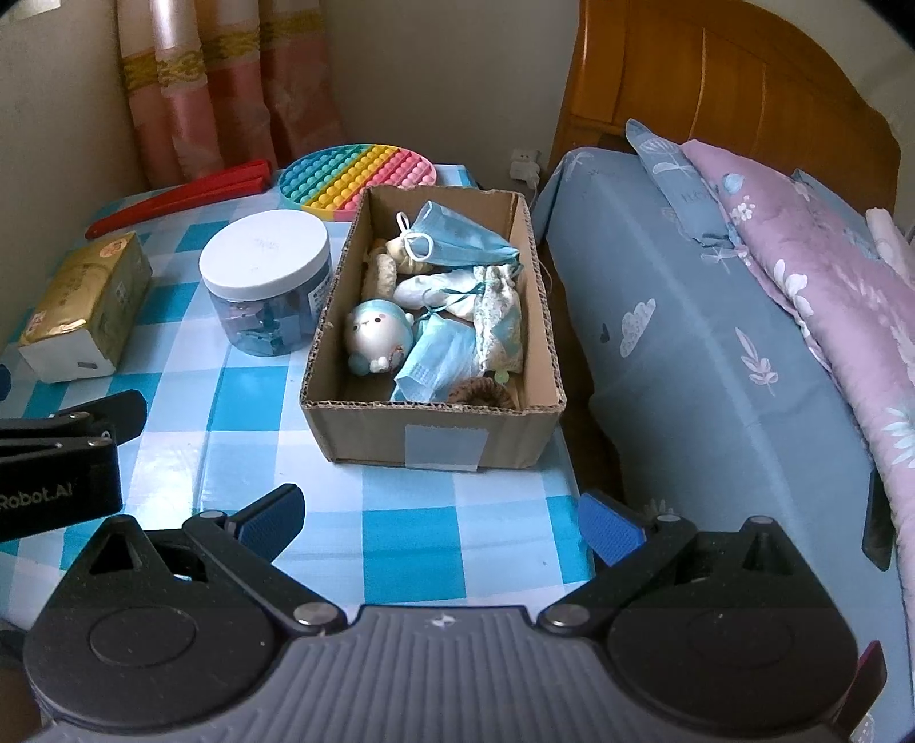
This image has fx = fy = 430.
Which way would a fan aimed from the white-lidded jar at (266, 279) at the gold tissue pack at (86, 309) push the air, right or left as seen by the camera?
left
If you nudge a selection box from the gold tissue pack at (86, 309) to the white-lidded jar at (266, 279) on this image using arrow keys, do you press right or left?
right
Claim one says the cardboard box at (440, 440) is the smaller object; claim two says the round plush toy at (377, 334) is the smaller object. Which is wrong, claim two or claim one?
claim one
